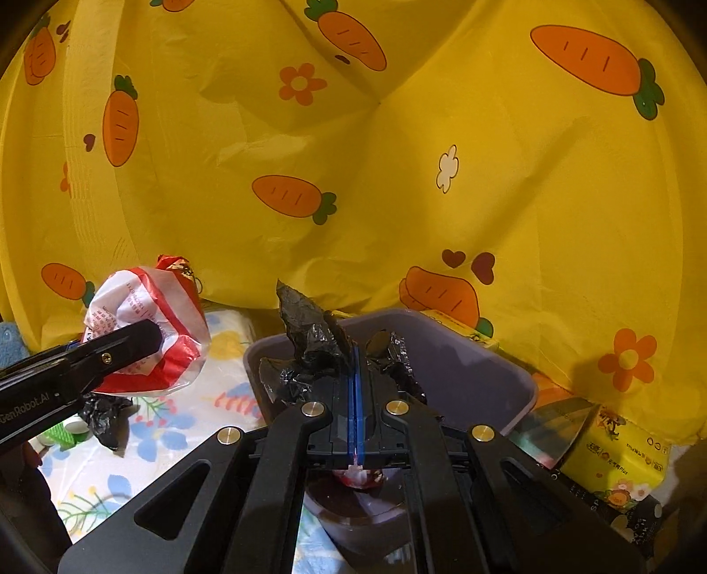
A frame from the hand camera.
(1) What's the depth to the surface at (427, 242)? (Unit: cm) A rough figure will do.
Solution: It's 41 cm away.
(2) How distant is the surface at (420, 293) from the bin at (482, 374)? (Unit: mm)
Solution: My estimate is 214 mm.
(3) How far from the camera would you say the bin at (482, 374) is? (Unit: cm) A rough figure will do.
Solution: I'd estimate 27 cm.
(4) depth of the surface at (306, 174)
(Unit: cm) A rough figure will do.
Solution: I'd estimate 48 cm.
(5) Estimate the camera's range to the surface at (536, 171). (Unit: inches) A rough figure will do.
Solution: It's roughly 9 in from the lens.
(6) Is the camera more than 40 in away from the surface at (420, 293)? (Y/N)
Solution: N
